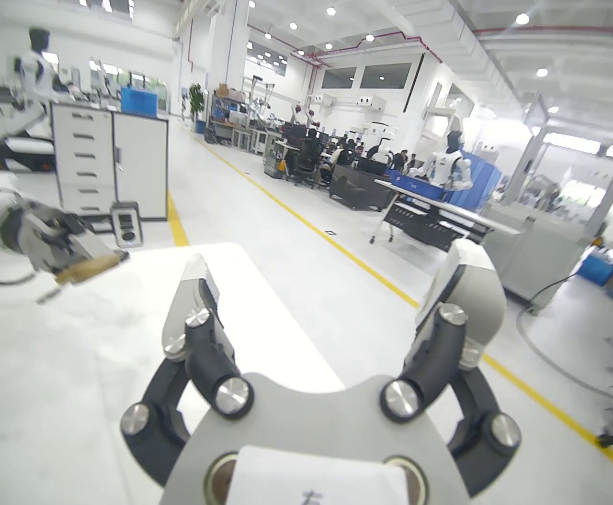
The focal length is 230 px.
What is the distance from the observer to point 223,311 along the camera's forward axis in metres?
0.482

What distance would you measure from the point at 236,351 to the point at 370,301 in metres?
1.568

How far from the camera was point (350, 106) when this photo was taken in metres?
6.153

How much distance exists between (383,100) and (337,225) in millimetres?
4357

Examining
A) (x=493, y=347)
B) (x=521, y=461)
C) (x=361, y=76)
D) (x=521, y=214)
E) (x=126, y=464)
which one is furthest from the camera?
(x=361, y=76)

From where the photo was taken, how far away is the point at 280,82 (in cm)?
625.5

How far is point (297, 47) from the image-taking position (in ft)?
19.657

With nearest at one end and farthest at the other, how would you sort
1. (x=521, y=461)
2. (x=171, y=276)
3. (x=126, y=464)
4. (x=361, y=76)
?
(x=126, y=464)
(x=171, y=276)
(x=521, y=461)
(x=361, y=76)

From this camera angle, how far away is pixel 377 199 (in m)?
4.350

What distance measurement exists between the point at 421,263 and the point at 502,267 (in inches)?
29.80

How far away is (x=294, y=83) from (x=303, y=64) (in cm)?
56.4

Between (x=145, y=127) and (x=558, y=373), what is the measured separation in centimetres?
376.1

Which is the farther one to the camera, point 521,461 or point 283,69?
point 283,69

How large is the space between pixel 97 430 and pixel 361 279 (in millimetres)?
1972

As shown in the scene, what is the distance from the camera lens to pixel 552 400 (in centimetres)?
130.8

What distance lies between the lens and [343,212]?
380.7 cm

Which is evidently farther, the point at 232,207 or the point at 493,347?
the point at 232,207

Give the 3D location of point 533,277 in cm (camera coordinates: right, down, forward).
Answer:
(201.3, 31.8, 212.5)

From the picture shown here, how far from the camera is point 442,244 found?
237.0 centimetres

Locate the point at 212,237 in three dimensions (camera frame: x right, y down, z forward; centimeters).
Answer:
(-97.3, -5.4, 210.4)

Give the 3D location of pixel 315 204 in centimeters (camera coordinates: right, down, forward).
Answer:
(-2.1, -64.5, 377.8)

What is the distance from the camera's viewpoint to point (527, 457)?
982 mm

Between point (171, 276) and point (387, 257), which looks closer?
point (171, 276)
